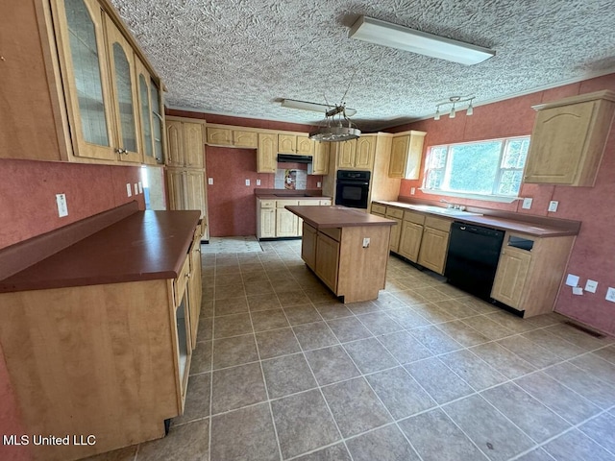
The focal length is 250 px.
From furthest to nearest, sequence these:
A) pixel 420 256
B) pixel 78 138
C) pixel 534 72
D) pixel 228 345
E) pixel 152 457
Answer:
1. pixel 420 256
2. pixel 534 72
3. pixel 228 345
4. pixel 152 457
5. pixel 78 138

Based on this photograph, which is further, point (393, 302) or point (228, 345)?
point (393, 302)

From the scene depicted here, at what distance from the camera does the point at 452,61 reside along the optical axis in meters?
2.27

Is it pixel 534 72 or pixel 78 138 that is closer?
pixel 78 138

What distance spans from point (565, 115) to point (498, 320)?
208 centimetres

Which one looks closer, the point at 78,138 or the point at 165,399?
the point at 78,138

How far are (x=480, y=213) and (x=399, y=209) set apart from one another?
44.2 inches

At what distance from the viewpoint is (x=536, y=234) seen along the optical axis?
238cm

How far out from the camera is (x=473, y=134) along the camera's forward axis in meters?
3.59

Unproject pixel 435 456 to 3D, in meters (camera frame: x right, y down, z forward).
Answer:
(0.65, 1.15, 1.26)

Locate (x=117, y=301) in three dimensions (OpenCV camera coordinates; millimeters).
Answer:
(-813, 302, 1066)

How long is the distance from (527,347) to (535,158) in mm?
1898

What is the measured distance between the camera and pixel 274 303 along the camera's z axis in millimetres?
2656

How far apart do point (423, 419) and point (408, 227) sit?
9.56ft

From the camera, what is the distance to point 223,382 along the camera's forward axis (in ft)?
5.43

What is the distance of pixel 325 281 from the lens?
2.97m

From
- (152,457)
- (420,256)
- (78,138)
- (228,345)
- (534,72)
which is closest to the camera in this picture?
(78,138)

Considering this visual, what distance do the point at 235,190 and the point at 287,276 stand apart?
2558mm

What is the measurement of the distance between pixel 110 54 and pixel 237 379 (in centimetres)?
208

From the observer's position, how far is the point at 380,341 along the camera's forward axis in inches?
84.0

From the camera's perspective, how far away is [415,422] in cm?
144

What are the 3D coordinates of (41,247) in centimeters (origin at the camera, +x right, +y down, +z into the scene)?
(-121, 8, 114)

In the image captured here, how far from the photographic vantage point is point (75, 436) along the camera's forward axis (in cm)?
116
